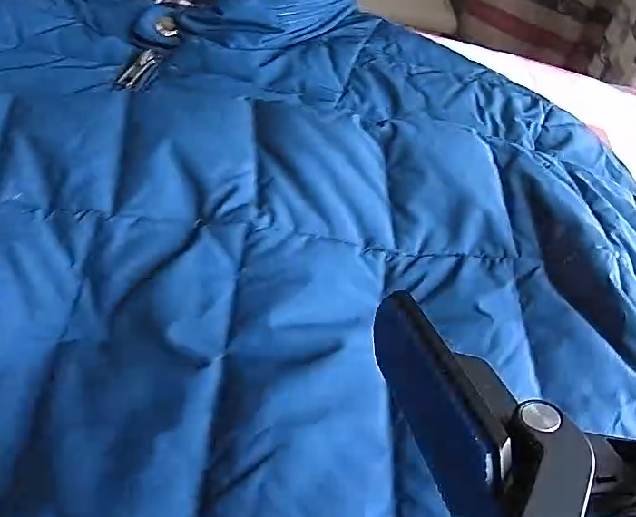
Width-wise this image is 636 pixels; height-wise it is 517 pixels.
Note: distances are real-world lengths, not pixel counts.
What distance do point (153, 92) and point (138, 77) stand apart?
30 mm

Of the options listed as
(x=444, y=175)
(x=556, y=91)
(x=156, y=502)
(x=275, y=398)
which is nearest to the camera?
(x=156, y=502)

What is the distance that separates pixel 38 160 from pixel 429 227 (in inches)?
5.55

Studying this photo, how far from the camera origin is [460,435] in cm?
8.5

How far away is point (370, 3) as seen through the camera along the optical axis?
66.0cm

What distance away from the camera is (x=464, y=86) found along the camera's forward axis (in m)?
0.268

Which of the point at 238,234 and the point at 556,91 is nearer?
the point at 238,234

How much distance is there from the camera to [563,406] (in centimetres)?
15.7

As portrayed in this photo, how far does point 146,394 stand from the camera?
140mm

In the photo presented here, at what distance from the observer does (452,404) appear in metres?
0.089

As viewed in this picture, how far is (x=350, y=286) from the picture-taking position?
175 mm

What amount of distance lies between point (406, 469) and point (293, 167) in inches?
4.36

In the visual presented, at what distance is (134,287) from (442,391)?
10.1 centimetres

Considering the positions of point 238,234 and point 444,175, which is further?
point 444,175

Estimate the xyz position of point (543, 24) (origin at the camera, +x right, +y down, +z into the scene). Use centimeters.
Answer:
(33.7, -30.6, 70.2)

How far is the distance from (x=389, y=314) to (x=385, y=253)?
2.93 inches

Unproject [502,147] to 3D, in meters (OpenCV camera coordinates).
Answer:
(0.079, -0.043, 0.225)

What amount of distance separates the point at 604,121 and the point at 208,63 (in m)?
0.262

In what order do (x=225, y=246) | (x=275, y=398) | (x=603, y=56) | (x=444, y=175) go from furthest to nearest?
(x=603, y=56)
(x=444, y=175)
(x=225, y=246)
(x=275, y=398)

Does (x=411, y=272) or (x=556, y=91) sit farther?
(x=556, y=91)

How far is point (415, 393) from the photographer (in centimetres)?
10.2

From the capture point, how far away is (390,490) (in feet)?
0.449

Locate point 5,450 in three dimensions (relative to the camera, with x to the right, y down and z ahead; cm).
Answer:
(-7.5, 5.3, 12.1)
